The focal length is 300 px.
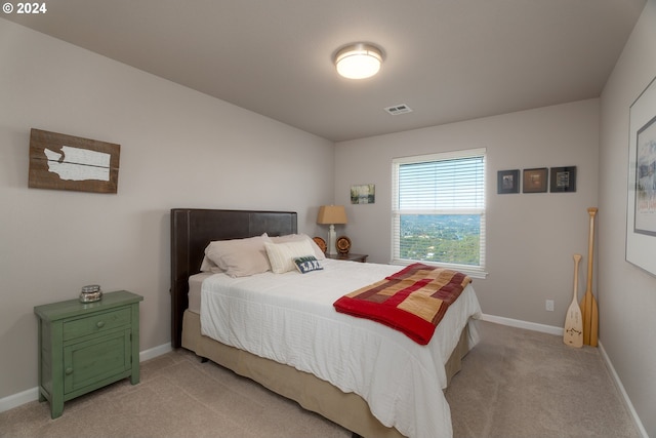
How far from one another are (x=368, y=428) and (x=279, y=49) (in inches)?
99.7

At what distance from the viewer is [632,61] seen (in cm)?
200

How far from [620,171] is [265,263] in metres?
2.97

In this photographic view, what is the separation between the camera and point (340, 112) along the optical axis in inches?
139

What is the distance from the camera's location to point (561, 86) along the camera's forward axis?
9.08 feet

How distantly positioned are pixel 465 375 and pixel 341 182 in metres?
3.22

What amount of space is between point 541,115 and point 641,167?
5.88ft

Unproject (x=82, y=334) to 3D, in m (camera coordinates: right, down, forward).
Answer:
(-1.63, 0.77, 1.97)

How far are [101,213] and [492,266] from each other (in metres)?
4.02

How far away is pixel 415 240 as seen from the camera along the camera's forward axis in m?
4.24

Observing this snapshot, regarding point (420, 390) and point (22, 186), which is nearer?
point (420, 390)

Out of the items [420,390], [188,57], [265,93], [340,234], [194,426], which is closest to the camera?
[420,390]

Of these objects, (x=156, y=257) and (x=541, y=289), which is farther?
(x=541, y=289)

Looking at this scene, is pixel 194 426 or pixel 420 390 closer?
pixel 420 390

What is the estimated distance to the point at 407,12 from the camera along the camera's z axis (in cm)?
180

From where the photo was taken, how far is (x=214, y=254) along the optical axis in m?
2.68

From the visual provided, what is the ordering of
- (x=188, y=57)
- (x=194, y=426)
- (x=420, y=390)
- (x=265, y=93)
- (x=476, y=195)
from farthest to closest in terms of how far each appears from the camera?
(x=476, y=195), (x=265, y=93), (x=188, y=57), (x=194, y=426), (x=420, y=390)

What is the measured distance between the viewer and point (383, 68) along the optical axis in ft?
8.12

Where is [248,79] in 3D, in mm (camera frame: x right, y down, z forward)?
(-718, -1261, 2691)

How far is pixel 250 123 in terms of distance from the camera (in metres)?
3.51

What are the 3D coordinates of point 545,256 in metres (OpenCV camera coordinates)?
(2.42, 0.42, 3.31)

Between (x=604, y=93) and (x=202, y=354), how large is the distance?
4372 mm

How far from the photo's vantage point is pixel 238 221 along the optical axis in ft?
10.5
